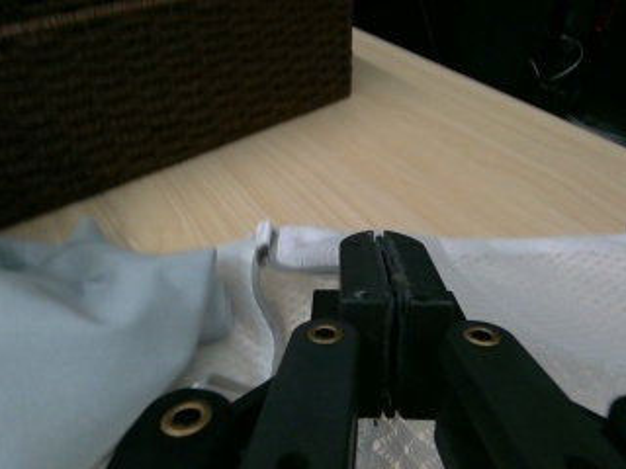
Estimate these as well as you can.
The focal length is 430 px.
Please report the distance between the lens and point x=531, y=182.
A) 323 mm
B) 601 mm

A)

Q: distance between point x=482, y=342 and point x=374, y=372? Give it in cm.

2.1 cm

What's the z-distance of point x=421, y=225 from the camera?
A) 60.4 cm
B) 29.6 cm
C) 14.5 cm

B)

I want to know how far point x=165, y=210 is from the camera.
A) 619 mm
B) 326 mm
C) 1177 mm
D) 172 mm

B)

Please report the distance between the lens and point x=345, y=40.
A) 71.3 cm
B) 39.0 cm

B)

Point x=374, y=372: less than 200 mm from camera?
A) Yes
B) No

A)

